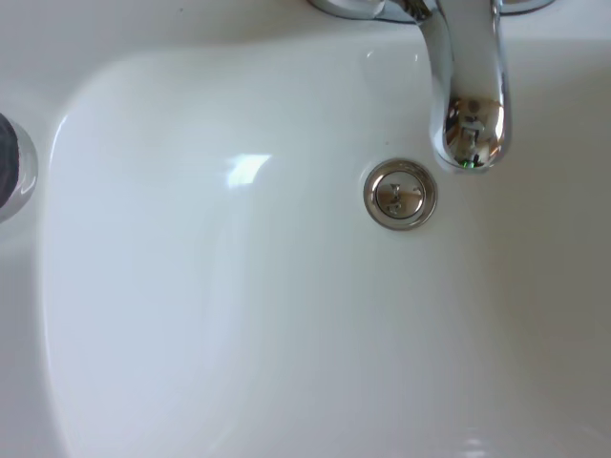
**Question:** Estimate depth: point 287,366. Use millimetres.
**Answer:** 334 mm

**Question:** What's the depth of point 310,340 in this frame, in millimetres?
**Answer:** 335 mm

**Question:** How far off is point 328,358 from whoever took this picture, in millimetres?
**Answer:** 334 mm

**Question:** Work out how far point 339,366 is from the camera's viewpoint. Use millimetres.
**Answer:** 334 mm

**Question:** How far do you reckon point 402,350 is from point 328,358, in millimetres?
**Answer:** 43 mm

